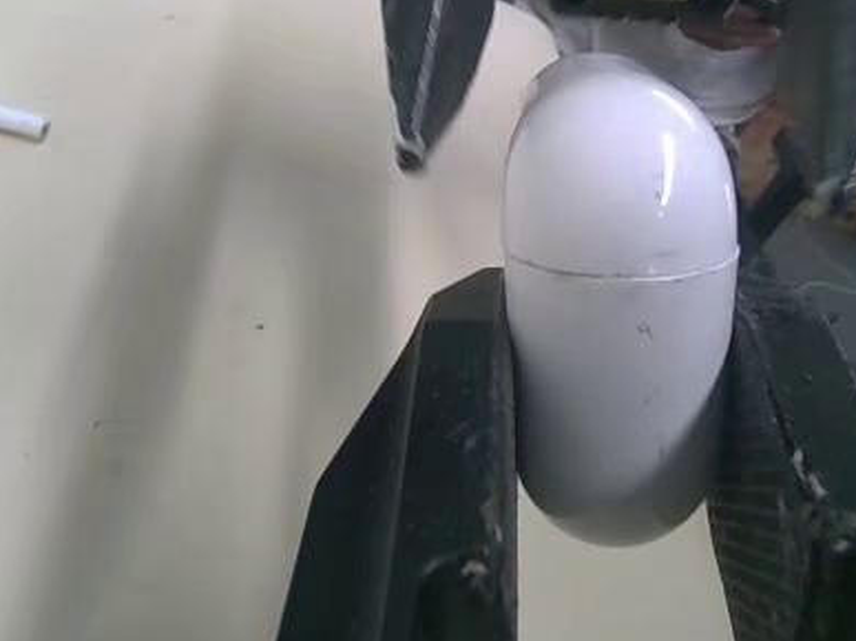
Before I pick it up, is the smooth white rounded earbud case seen at [618, 226] wider than 4 centimeters? (yes/no) no
what length is the smooth white rounded earbud case seen at [618, 226]
Tell me briefly. Probably 4.4 centimeters.
What's the overall length of the glossy white earbud case seen at [618, 334]? Tell me briefly. Probably 4.3 centimeters.
